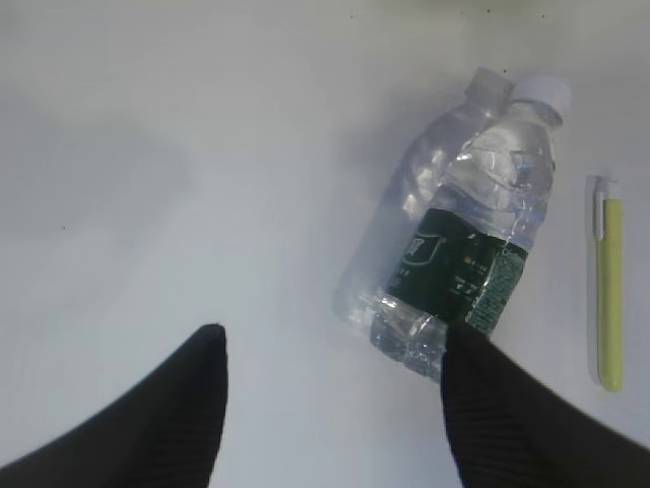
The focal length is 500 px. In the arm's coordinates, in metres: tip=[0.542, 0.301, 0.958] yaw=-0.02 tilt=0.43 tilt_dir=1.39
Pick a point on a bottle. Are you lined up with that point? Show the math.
Bottle: pixel (459, 269)
Where the gripper would land: (307, 295)
Gap right in the image ≈ 0.075 m
Gap up in the image ≈ 0.018 m
Image right, in the arm's axes = (cos(yaw), sin(yaw)) = (cos(-0.02), sin(-0.02)) = (1.000, -0.020)
Image up, in the arm's axes = (-sin(yaw), cos(yaw)) = (0.020, 1.000)
Move = gap right × image right + gap up × image up = 0.075 × (1.000, -0.020) + 0.018 × (0.020, 1.000) = (0.075, 0.016) m
Goal = tip + move = (0.542, 0.301) + (0.075, 0.016) = (0.617, 0.317) m
Length of the move = √(0.075² + 0.016²) = 0.077 m
Lined up (within 0.02 m)? 0.077 ≥ 0.02, so no
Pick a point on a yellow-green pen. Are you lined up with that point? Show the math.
Yellow-green pen: pixel (607, 205)
Where the gripper would land: (307, 295)
Gap right in the image ≈ 0.183 m
Gap up in the image ≈ 0.058 m
Image right, in the arm's axes = (cos(yaw), sin(yaw)) = (cos(-0.02), sin(-0.02)) = (1.000, -0.020)
Image up, in the arm's axes = (-sin(yaw), cos(yaw)) = (0.020, 1.000)
Move = gap right × image right + gap up × image up = 0.183 × (1.000, -0.020) + 0.058 × (0.020, 1.000) = (0.184, 0.054) m
Goal = tip + move = (0.542, 0.301) + (0.184, 0.054) = (0.726, 0.355) m
Length of the move = √(0.184² + 0.054²) = 0.192 m
Lined up (within 0.02 m)? 0.192 ≥ 0.02, so no
